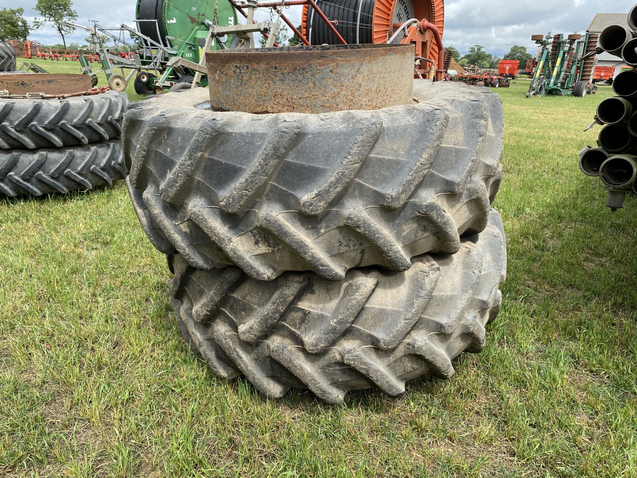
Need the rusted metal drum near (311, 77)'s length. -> Approx. 0.94 m.
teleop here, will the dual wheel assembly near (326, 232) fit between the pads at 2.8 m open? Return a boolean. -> True
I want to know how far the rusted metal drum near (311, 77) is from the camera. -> Approx. 2.72 m.
